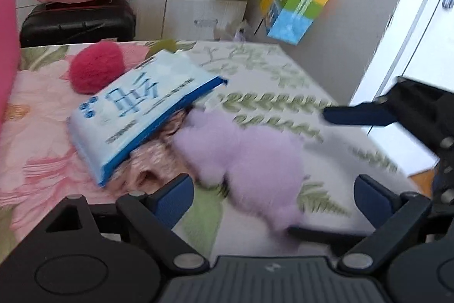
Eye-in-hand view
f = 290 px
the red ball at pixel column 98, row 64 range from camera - 9.3 inches.
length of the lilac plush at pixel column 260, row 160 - 3.8 inches.
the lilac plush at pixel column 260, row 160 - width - 2.3 inches.
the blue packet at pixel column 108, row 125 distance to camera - 7.3 inches.
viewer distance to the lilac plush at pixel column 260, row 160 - 7.8 inches.
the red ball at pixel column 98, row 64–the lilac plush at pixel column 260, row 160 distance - 7.1 inches.
